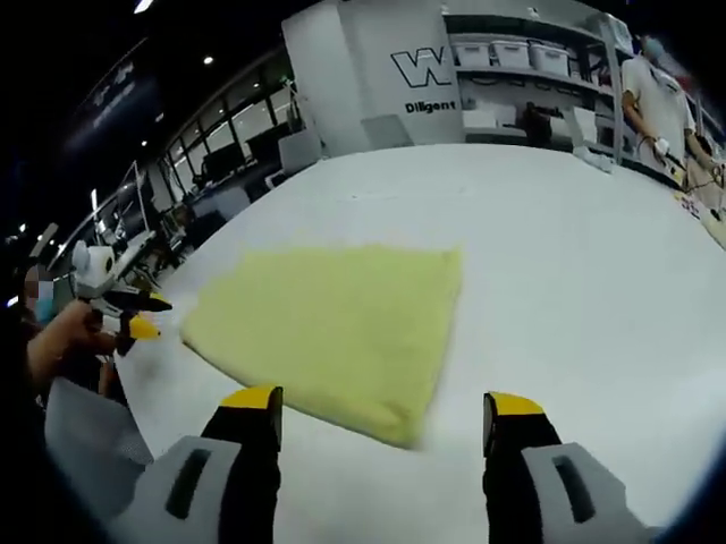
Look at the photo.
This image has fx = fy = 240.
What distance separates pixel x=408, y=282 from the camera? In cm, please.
approx. 25.8 cm
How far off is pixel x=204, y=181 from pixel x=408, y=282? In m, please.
approx. 3.055 m
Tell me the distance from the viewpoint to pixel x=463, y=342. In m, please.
approx. 0.192 m
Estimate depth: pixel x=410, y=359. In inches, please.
approx. 7.5 in
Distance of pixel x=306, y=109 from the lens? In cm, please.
approx. 197.9 cm
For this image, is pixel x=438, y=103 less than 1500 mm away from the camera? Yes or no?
no
